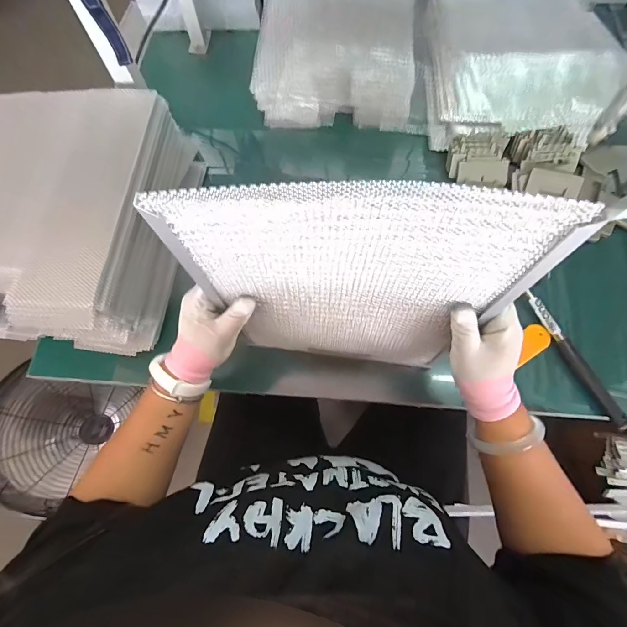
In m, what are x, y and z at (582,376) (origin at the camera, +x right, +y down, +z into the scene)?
(0.389, 0.091, 0.498)

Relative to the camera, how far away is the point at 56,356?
0.541 m

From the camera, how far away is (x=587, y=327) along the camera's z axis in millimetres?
717

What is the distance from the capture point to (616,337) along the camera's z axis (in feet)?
2.140

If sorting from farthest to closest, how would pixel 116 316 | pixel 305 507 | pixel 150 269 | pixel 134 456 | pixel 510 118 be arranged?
pixel 510 118
pixel 150 269
pixel 116 316
pixel 134 456
pixel 305 507

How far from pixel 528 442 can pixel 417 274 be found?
0.732ft

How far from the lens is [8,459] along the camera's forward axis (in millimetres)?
793

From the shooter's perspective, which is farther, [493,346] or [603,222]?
[493,346]

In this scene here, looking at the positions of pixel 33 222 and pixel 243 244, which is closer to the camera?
pixel 243 244

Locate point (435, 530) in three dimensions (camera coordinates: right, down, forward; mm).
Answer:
(98, 174, 277)

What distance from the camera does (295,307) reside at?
1.201 feet

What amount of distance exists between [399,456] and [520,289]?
475 millimetres

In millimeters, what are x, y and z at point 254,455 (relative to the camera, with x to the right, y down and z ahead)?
(-120, 291, 707)

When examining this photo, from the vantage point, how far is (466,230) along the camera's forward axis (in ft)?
0.789

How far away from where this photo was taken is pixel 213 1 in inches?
28.24

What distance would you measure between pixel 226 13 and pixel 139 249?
0.627 meters

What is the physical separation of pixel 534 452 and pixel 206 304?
36.6cm

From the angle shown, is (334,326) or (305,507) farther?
(334,326)

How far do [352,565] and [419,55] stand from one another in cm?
90.3

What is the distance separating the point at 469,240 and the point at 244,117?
0.804m

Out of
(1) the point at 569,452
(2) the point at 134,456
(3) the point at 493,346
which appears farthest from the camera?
(1) the point at 569,452

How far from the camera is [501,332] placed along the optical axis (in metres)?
0.329

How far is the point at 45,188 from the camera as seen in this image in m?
0.438
